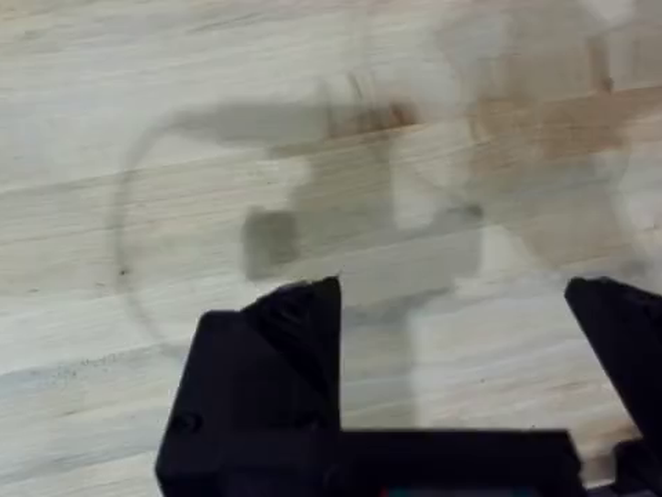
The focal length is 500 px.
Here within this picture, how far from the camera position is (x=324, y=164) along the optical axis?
40.0 centimetres

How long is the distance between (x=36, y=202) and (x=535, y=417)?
45.7 centimetres

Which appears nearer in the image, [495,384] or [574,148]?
[574,148]

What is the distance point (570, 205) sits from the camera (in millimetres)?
424

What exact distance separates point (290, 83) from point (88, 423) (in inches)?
12.61

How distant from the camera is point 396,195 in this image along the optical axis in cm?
40.9

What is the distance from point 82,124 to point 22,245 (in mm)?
103

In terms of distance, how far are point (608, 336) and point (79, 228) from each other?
37.1cm

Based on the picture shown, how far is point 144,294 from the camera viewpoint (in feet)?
1.327

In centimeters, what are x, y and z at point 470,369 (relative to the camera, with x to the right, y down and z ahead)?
(12.4, 10.7, 44.0)

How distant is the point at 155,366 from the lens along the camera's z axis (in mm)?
415

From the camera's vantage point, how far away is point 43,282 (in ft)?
1.298

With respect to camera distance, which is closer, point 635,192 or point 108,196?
point 108,196

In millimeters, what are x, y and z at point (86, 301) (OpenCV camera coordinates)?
(-194, 42, 401)

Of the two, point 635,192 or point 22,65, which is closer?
point 22,65

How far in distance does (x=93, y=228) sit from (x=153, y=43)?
0.147 meters

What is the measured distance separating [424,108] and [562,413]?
0.302 meters

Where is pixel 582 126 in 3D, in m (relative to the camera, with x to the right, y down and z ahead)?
(0.209, -0.101, 0.414)

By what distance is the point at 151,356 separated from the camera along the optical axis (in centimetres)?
41.3

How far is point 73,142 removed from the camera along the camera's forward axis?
38.1 cm

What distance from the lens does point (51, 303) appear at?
399 mm
